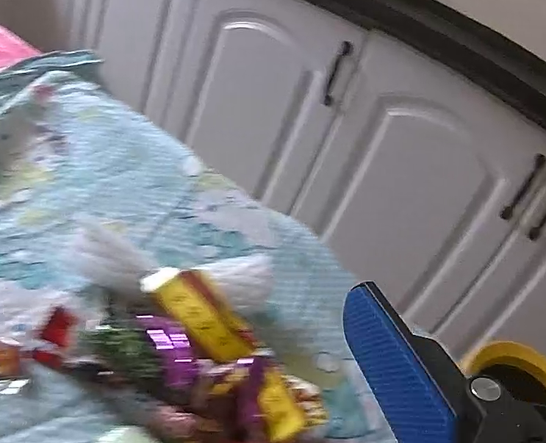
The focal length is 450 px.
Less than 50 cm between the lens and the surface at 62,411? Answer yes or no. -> Yes.
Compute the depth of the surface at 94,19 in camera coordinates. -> 109.4 cm.
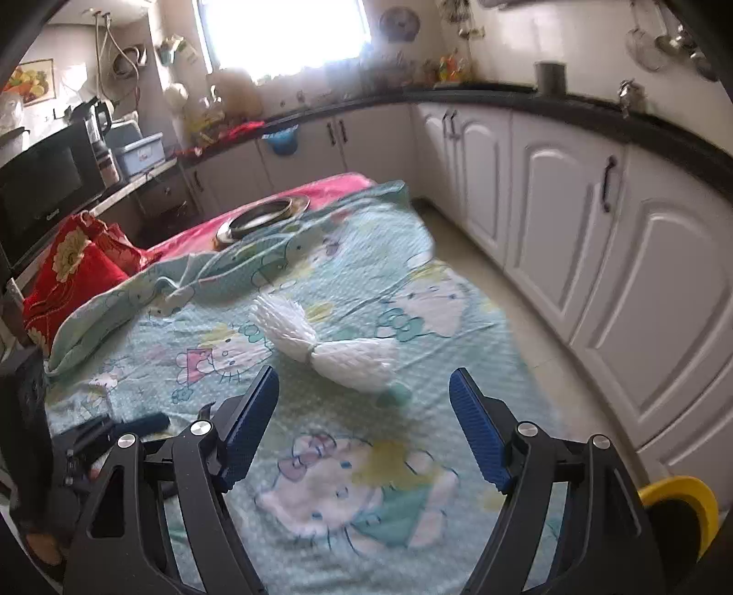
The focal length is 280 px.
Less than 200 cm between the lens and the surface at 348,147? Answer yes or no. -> Yes.
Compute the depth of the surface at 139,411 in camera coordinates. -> 21.6 cm.
